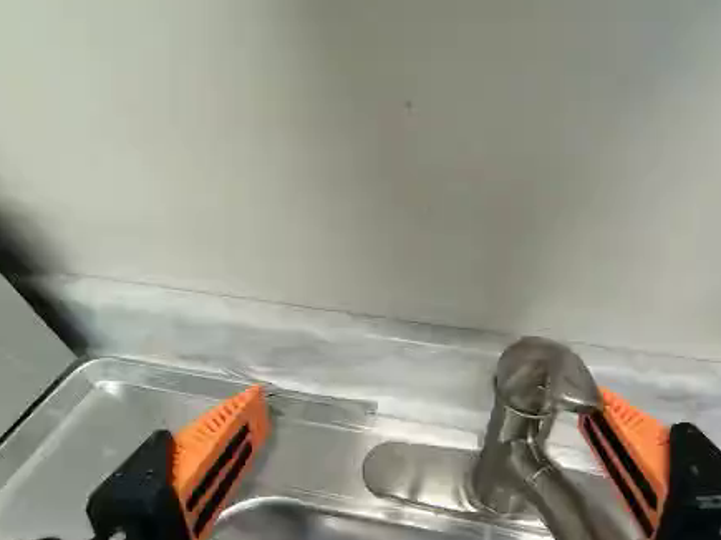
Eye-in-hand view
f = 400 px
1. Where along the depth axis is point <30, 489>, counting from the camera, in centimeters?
40.7 centimeters
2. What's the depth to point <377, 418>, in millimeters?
411 millimeters
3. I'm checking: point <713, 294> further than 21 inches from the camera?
no
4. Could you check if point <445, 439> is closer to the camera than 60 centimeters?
yes
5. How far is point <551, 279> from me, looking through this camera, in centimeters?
30.8 centimeters
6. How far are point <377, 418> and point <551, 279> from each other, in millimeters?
230 millimeters
